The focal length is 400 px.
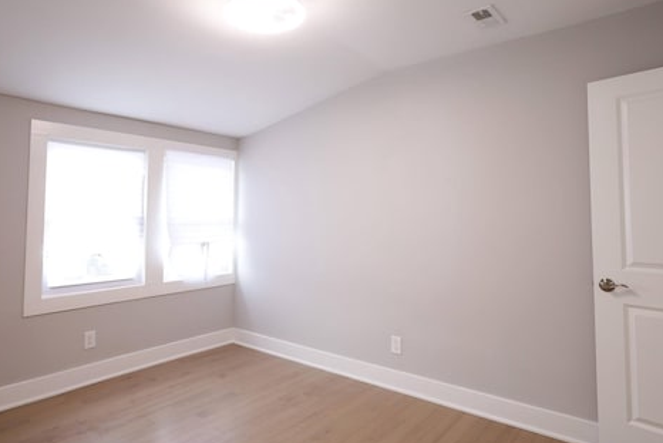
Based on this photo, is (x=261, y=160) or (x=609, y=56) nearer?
(x=609, y=56)

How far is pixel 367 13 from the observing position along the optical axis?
240 centimetres

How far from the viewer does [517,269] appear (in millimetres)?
2810

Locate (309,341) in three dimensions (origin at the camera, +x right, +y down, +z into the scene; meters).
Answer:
(-0.23, 1.13, 3.88)

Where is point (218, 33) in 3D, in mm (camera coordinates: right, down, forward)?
(-731, -1208, 2452)

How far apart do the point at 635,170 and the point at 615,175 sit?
9cm

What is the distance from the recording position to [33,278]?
2.88 m

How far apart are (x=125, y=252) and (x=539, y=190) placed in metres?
3.39

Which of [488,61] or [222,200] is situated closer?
[488,61]

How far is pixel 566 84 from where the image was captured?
2.62 m

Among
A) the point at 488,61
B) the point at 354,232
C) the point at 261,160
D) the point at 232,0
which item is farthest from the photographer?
the point at 261,160

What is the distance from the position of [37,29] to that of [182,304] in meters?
2.68

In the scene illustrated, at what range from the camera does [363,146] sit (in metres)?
3.49

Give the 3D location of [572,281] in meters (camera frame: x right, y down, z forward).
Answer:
(1.48, 0.36, 2.63)

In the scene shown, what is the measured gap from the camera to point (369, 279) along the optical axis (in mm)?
3484

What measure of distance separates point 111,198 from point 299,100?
191cm

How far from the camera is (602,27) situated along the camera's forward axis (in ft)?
8.21

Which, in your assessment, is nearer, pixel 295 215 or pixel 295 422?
pixel 295 422

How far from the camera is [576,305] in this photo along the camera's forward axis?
8.59 feet

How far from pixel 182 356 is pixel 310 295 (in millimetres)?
1387

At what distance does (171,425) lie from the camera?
265 centimetres

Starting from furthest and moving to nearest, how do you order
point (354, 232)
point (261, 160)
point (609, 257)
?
point (261, 160)
point (354, 232)
point (609, 257)

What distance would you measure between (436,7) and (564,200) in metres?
1.44
